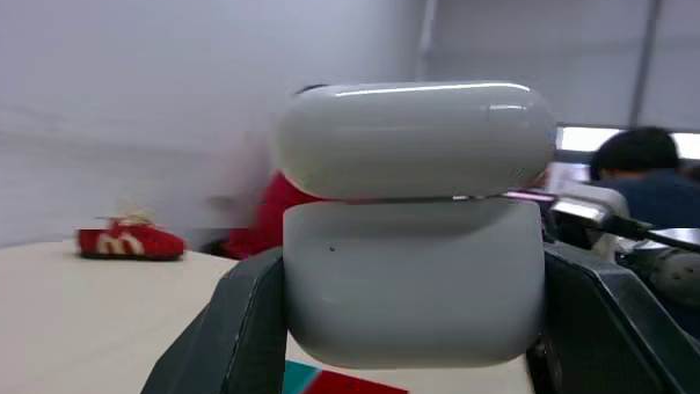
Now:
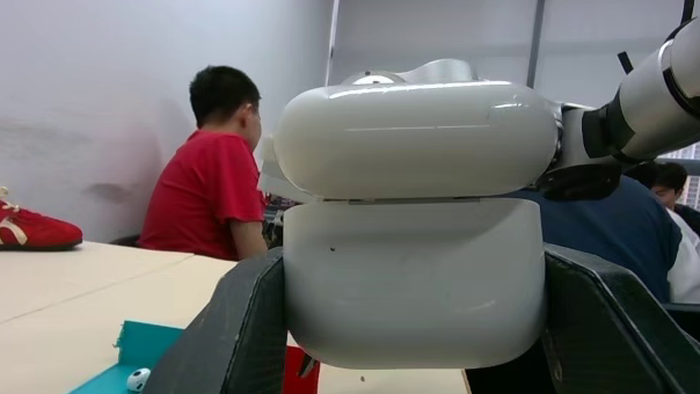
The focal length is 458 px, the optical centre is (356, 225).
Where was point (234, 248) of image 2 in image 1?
hidden
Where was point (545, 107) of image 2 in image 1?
on the gripper
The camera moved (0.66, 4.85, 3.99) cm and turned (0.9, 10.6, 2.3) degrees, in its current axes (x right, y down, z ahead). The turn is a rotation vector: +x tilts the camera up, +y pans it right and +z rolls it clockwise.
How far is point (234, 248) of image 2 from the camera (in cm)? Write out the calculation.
Match in image 1: hidden, so can't triangulate
Depth by eye ≈ 105.1 cm
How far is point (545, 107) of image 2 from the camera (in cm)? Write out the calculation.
Match in image 1: it moves with the camera, so can't triangulate
Depth by eye ≈ 8.0 cm
